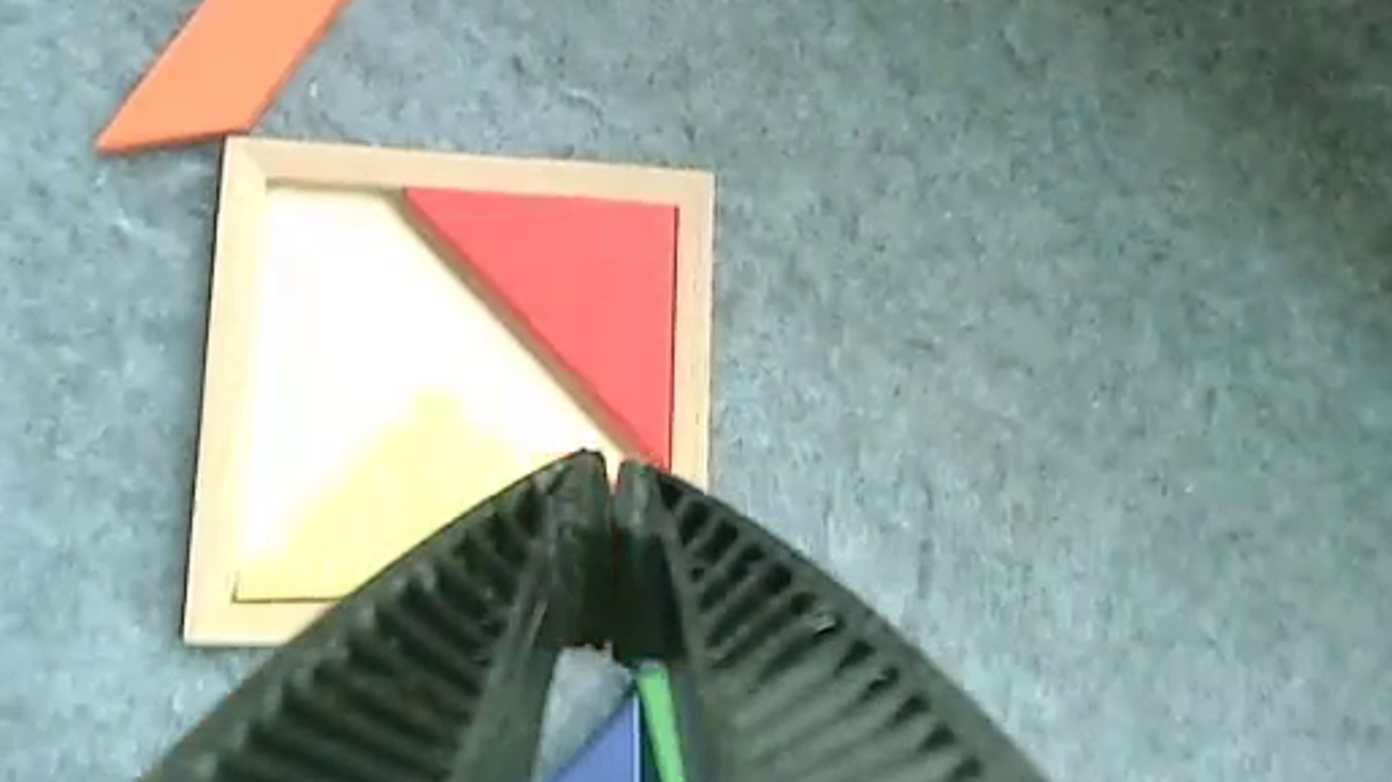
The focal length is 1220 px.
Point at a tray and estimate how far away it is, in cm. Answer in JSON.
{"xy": [209, 393], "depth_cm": 28.8}
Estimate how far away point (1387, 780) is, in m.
0.34
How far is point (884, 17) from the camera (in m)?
0.35
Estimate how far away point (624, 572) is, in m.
0.12
